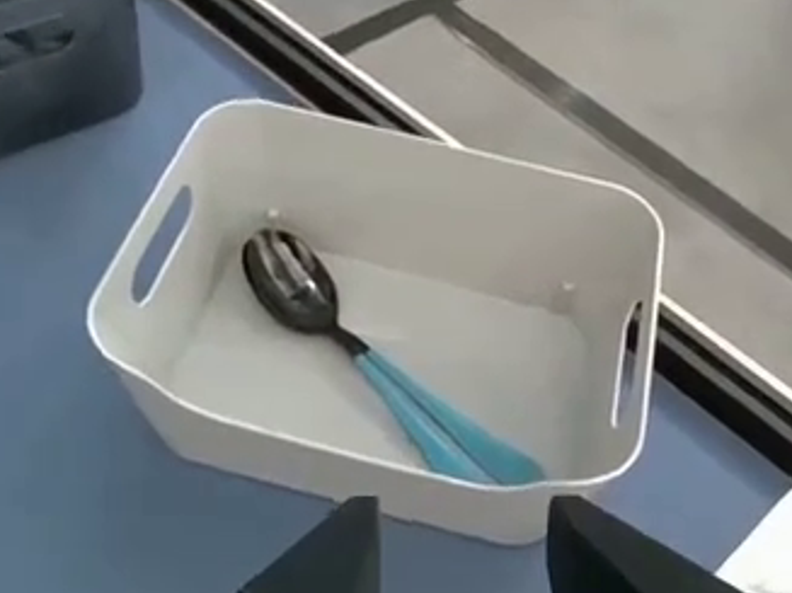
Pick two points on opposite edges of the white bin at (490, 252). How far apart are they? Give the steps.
Physical size: about 15.1 cm
Opposite edges: (335, 496), (424, 142)
Apparent size = sqrt((424 - 335)^2 + (496 - 142)^2) = 365 px
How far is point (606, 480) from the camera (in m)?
0.252
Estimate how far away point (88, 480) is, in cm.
32.4
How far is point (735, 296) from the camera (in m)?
1.526
